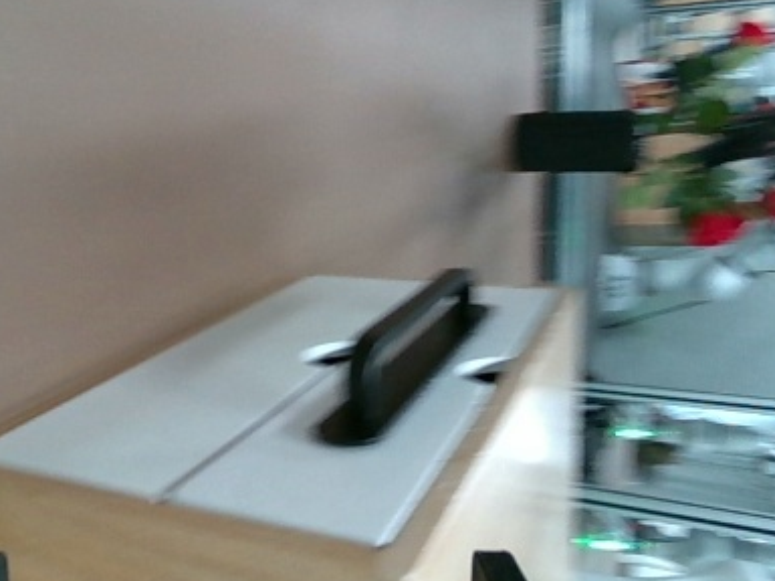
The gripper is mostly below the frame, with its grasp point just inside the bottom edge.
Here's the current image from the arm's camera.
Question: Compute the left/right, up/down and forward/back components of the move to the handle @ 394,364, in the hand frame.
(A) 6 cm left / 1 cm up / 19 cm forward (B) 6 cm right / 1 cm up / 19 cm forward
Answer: (B)

